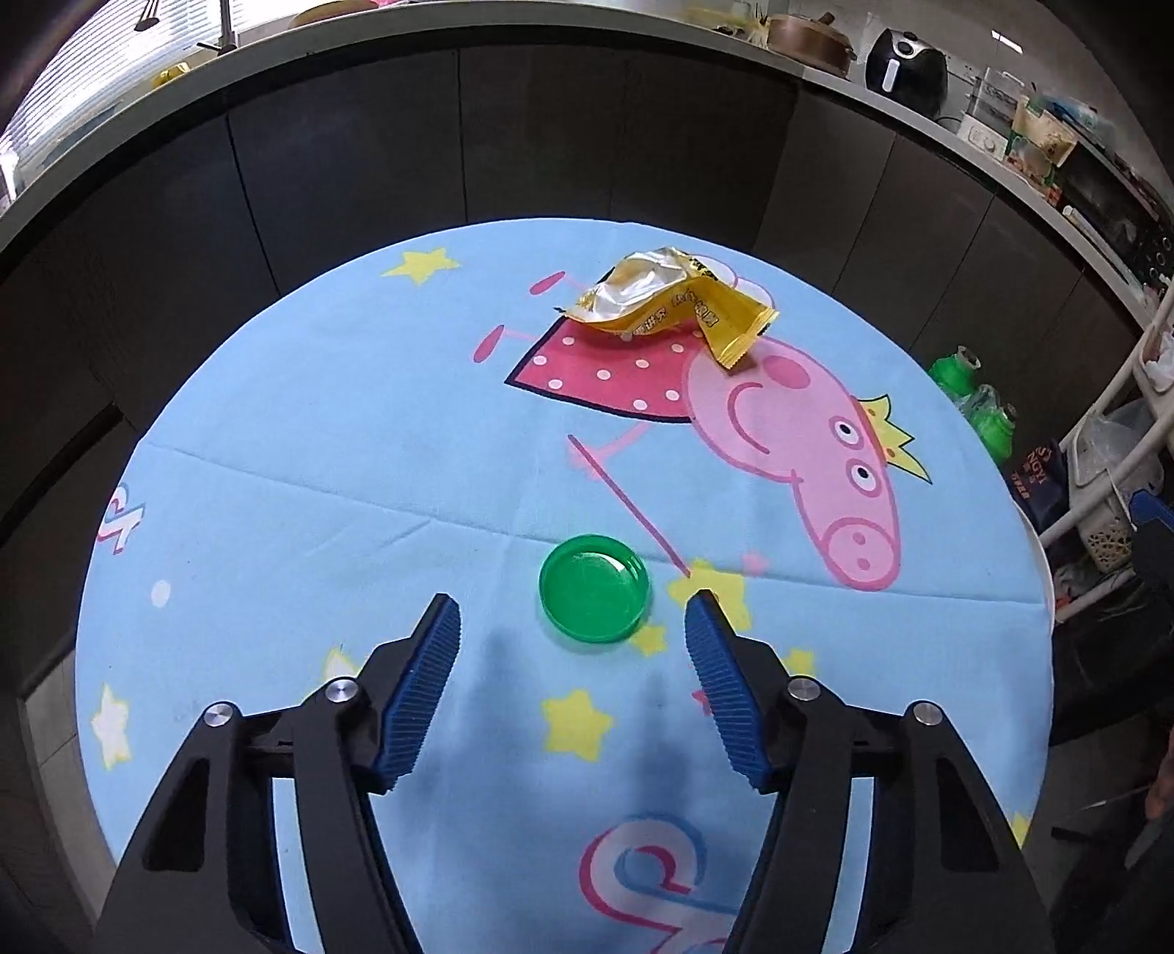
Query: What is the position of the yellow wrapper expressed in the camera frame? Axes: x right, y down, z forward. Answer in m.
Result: 0.051, -0.100, 0.220
